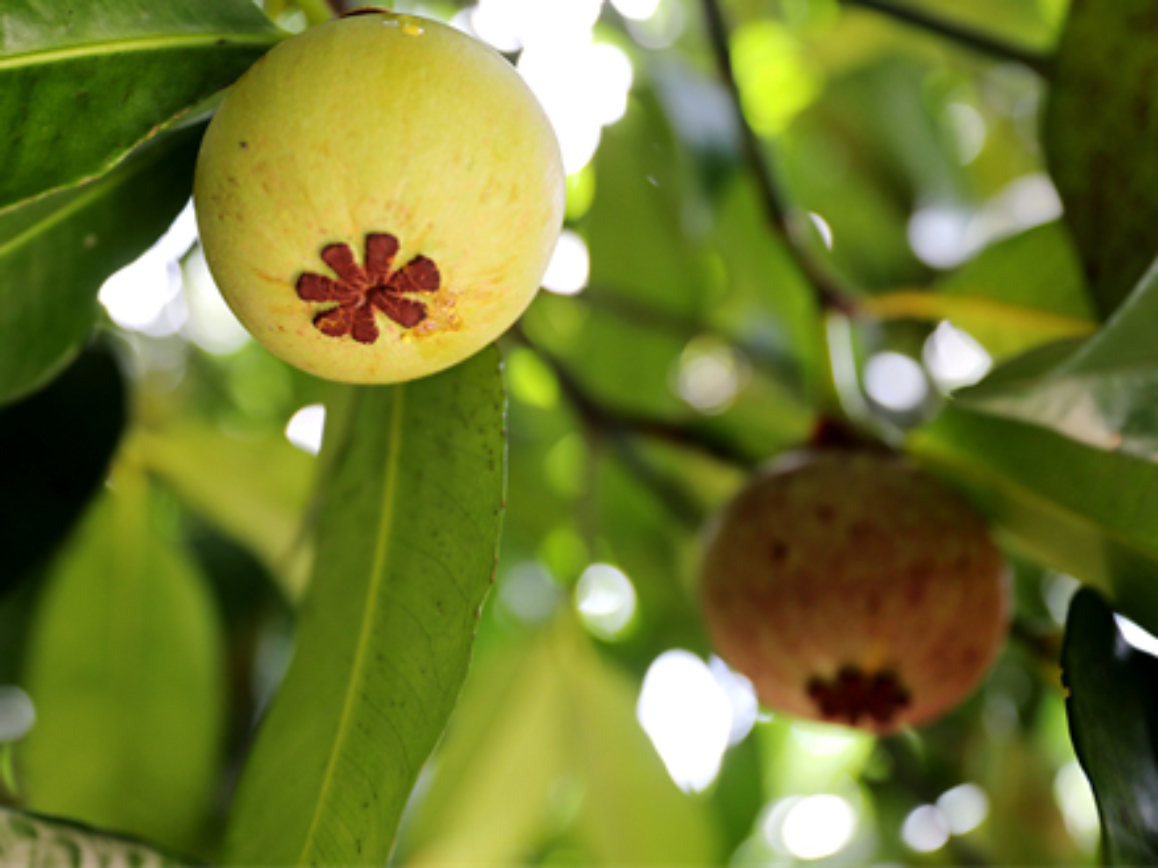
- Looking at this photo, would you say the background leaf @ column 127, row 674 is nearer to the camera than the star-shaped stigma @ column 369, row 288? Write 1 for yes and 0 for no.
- 0
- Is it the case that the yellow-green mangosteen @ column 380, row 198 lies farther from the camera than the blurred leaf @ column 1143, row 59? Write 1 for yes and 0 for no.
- 0
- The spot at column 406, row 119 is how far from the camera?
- Looks like 23.9 centimeters.
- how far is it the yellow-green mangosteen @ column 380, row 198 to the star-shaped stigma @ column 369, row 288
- It comes to 1.5 centimeters.
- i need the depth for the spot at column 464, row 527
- The camera is 26.9 centimeters from the spot at column 464, row 527.
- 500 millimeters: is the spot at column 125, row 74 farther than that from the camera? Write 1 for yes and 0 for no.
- 0
